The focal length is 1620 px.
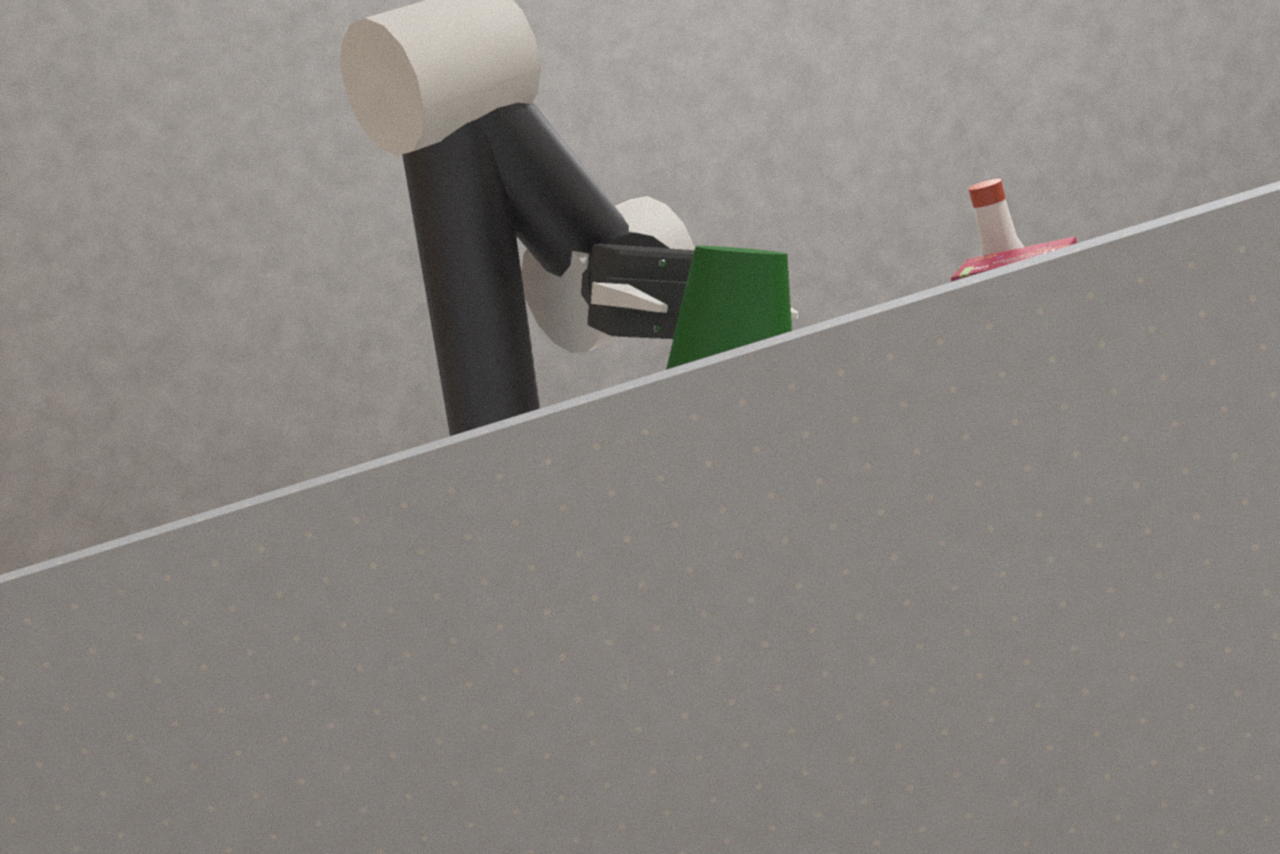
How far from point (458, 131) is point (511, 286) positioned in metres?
0.127

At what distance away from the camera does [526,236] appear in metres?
1.200

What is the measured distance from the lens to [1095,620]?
3.061ft

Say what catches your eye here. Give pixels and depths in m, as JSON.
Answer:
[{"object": "cup", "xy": [731, 302], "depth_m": 0.961}]

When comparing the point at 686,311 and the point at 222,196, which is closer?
the point at 686,311

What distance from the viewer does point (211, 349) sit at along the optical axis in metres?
4.245

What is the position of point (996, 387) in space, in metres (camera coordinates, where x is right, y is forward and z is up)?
(0.198, 0.898, 0.022)

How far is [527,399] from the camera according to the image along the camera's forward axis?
1.231 m

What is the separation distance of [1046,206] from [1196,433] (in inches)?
146.97

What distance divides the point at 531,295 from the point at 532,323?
309.8 centimetres

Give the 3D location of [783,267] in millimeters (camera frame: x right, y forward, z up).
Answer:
(87, 975, 96)

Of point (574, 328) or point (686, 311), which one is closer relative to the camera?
point (686, 311)

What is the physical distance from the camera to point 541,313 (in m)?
1.267

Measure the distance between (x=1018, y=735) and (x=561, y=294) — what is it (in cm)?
49.2

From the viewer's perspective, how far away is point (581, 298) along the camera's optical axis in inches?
48.05

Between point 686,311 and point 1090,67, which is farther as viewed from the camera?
point 1090,67

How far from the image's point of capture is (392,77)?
1086 millimetres

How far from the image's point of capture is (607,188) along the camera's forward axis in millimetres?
4308
